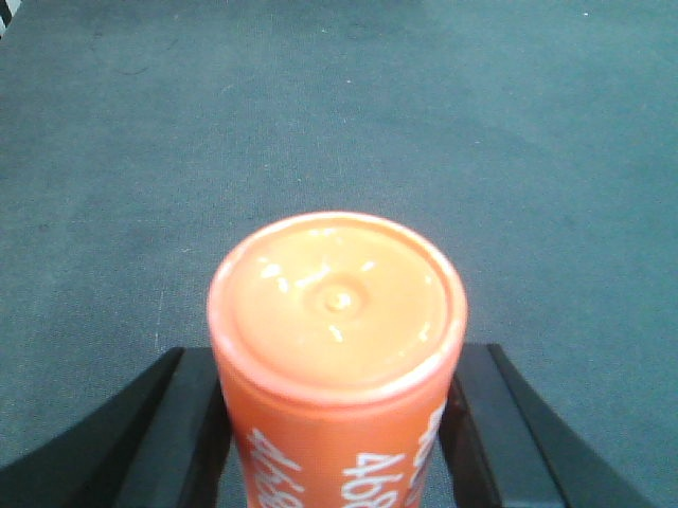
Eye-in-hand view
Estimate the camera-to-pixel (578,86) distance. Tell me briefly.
Approximately 27 inches.
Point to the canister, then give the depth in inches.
(337,307), 3 inches
